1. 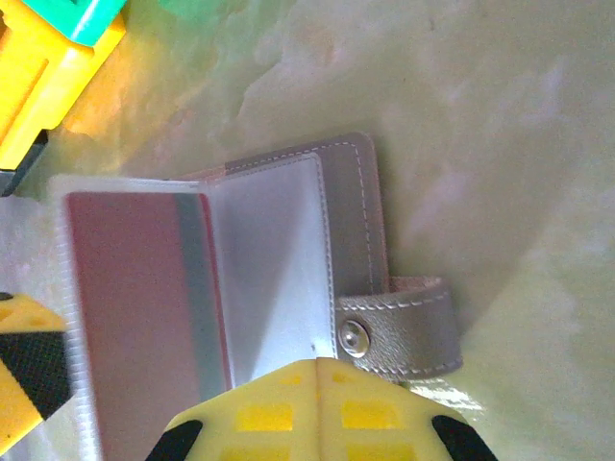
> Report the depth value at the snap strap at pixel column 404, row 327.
Roughly 89 millimeters.
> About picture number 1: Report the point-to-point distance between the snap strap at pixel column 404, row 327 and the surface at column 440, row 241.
About 24 millimeters apart.
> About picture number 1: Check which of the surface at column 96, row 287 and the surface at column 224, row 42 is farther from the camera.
My answer is the surface at column 224, row 42.
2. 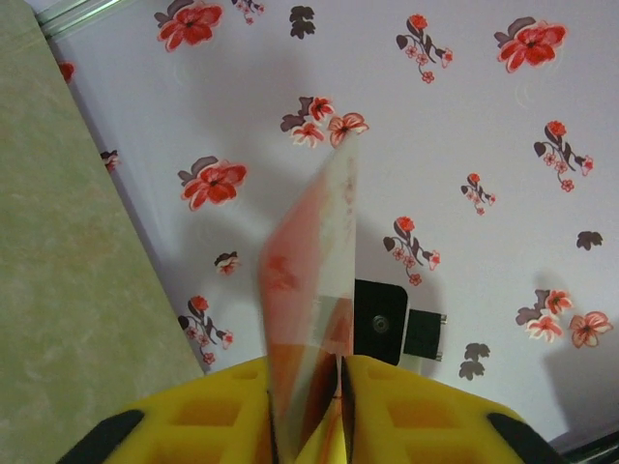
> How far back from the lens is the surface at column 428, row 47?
About 641 millimeters from the camera.
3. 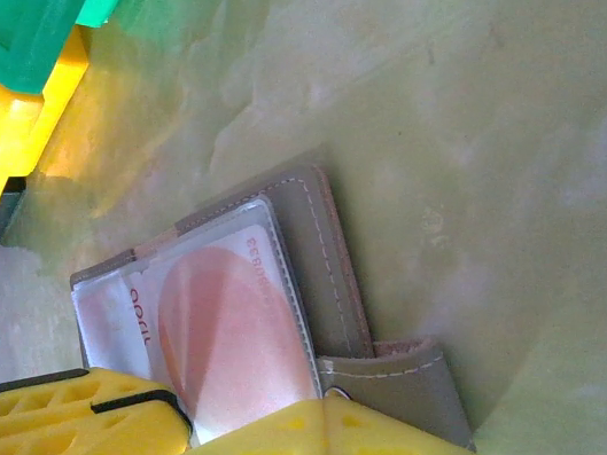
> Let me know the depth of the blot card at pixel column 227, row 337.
The camera is 113 millimeters from the blot card at pixel column 227, row 337.
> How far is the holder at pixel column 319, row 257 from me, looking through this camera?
That's 95 millimeters.
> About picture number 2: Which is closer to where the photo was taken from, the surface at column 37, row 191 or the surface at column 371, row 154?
The closer one is the surface at column 37, row 191.
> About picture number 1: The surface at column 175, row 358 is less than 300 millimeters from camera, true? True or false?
true
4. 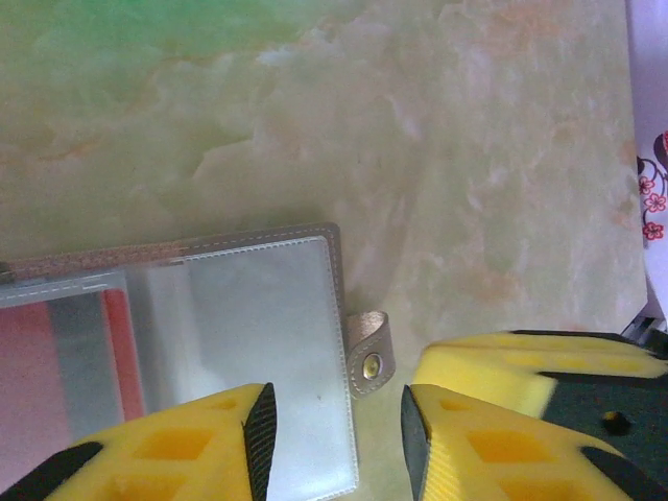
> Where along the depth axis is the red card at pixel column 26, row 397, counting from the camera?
About 97 millimeters.
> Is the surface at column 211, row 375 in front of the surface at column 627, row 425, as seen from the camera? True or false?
false
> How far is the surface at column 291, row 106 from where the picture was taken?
Roughly 155 millimeters.
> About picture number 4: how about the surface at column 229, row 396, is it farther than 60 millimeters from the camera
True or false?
true
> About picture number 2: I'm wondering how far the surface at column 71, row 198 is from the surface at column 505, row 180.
It comes to 651 millimeters.
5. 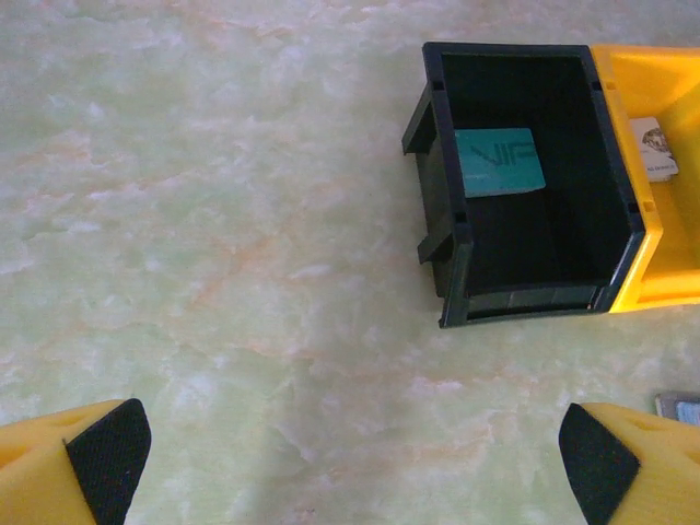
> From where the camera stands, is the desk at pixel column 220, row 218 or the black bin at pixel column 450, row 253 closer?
The black bin is the nearer one.
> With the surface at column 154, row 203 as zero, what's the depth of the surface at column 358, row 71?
The gap is 54 millimeters.
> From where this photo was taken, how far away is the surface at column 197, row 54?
That's 347 millimeters.
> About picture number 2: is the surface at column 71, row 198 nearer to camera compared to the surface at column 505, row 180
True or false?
true
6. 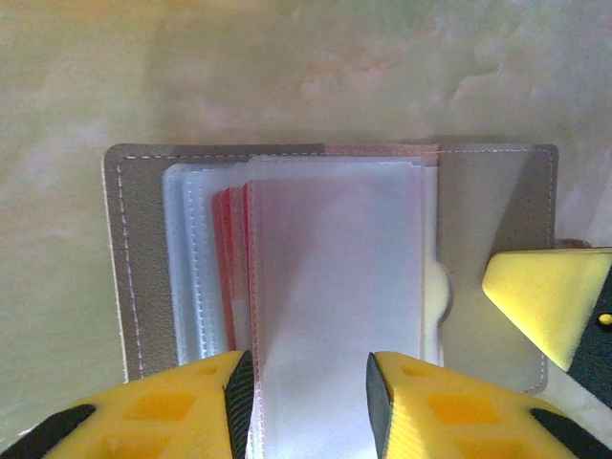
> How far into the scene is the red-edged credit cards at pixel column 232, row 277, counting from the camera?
Roughly 94 millimeters from the viewpoint.
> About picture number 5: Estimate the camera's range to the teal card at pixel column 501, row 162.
Around 338 millimeters.
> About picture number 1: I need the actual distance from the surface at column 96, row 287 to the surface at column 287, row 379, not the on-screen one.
58 millimeters
